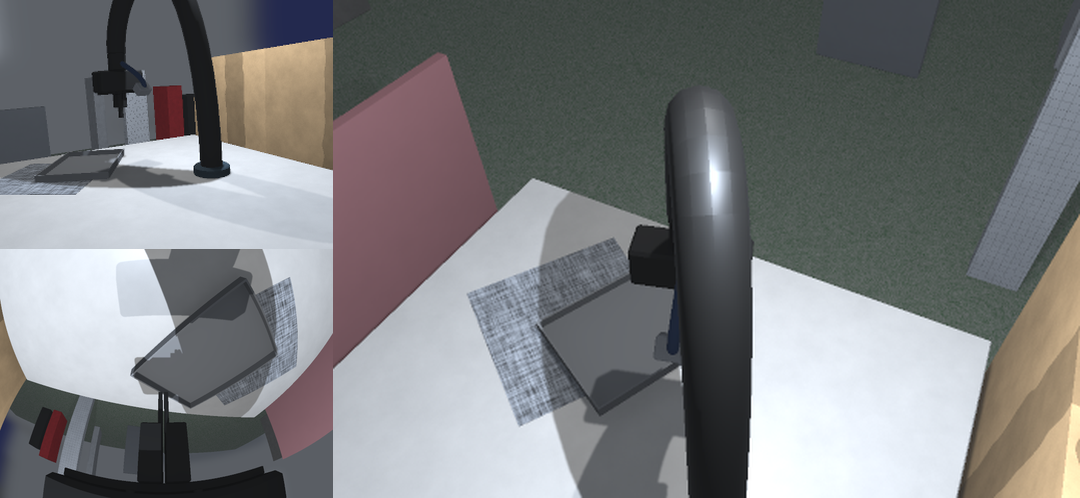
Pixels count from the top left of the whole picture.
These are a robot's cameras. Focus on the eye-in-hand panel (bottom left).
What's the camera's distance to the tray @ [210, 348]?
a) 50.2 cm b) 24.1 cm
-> b
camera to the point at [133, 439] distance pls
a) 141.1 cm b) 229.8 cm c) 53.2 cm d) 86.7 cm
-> b
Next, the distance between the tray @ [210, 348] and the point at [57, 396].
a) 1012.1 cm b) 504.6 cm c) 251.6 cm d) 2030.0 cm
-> c
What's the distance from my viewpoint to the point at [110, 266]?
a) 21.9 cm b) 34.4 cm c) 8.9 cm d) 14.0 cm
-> d
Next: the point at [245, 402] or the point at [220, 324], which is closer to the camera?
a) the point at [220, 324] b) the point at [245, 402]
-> a
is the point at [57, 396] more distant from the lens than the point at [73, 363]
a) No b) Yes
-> b
